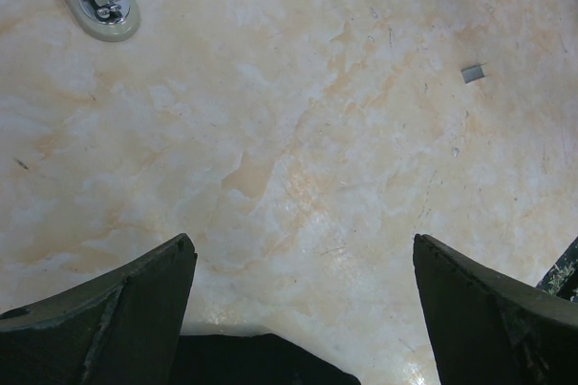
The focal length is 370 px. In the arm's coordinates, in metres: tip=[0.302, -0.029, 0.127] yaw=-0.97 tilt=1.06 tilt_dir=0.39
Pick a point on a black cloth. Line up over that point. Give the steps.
Black cloth: pixel (262, 380)
Going straight down, the gripper lands at: (246, 249)
Error right in the image ≈ 0.009 m
Error up in the image ≈ -0.084 m
Image right, in the arm's axes = (cos(yaw), sin(yaw)) = (cos(-0.97), sin(-0.97)) = (0.565, -0.825)
Image up, in the arm's axes = (-sin(yaw), cos(yaw)) = (0.825, 0.565)
Move = error right × image right + error up × image up = 0.009 × (0.565, -0.825) + (-0.084) × (0.825, 0.565) = (-0.064, -0.055) m
Goal = tip + move = (0.302, -0.029) + (-0.064, -0.055) = (0.238, -0.084) m
Length of the move = √((-0.064)² + (-0.055)²) = 0.084 m
Lined up before the move (within 0.02 m)? 0.084 ≥ 0.02, so no
